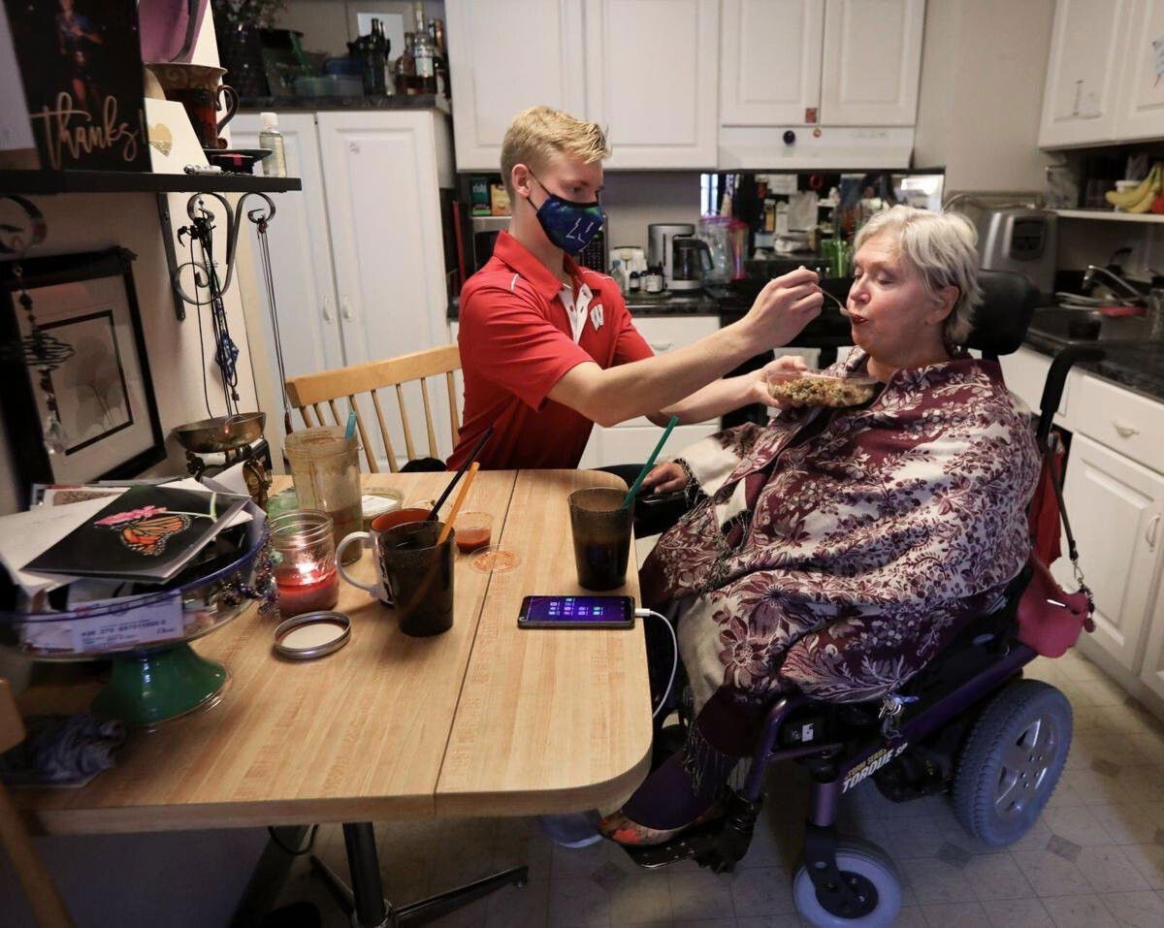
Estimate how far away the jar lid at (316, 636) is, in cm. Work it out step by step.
Edge pixels: (271, 646), (351, 633)
Actual size ≈ 10.1 cm
Size in the image = √((351 - 271)² + (646 - 633)²) = 81 px
Focal length ≈ 810 px
Distance = focal length × actual size / size in the image = 810 × 10.1 / 81 = 101.0 cm
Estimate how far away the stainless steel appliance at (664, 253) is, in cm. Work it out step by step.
Edge pixels: (670, 222), (670, 290)
Actual size ≈ 29.5 cm
Size in the image = 290 - 222 = 68 px
Distance = focal length × actual size / size in the image = 810 × 29.5 / 68 = 351.4 cm
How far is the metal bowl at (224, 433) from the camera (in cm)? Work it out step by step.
Edge pixels: (171, 437), (266, 421)
Actual size ≈ 15.7 cm
Size in the image = √((266 - 171)² + (437 - 421)²) = 96 px
Distance = focal length × actual size / size in the image = 810 × 15.7 / 96 = 132.5 cm
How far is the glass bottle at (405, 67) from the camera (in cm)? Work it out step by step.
Edge pixels: (406, 32), (410, 95)
Actual size ≈ 24.3 cm
Size in the image = √((410 - 406)² + (95 - 32)²) = 63 px
Distance = focal length × actual size / size in the image = 810 × 24.3 / 63 = 312.4 cm
